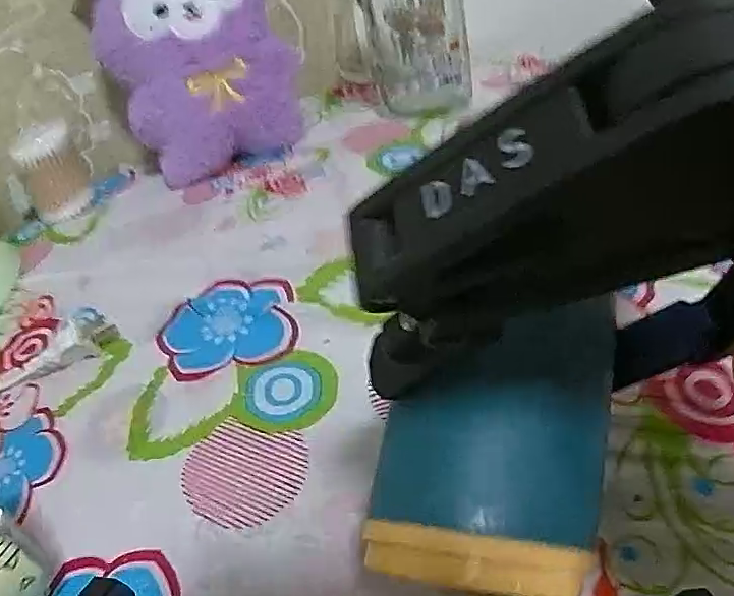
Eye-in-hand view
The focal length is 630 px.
Q1. is the small tub seen at (49, 169) closer than 0.6 meters to the camera
Return a boolean.
A1. True

Q2. Which is nearer in depth, the purple plush seen at (196, 52) or the surface at (393, 355)?
A2. surface at (393, 355)

Q3. What is the distance between the camera and the surface at (580, 406)? Use m. A rough figure will do.
A3. 0.16

Q4. How far does the jar seen at (415, 26) lie from the point of view of this shot? Use m. A rough figure will do.
A4. 0.45

Q5. From where this photo was taken, how far away is the surface at (169, 301)? Use m. A rough figure will do.
A5. 0.35

Q6. How far is the small tub seen at (49, 169) from the purple plush seen at (196, 52)? Use m. A rough figure will do.
A6. 0.15

Q7. How far does the surface at (93, 339) lie from the point of view of this shot? Use m. A rough figure will do.
A7. 0.32

Q8. Compare the surface at (168, 320) with the surface at (287, 82): which one is closer to the camera?
A8. surface at (168, 320)

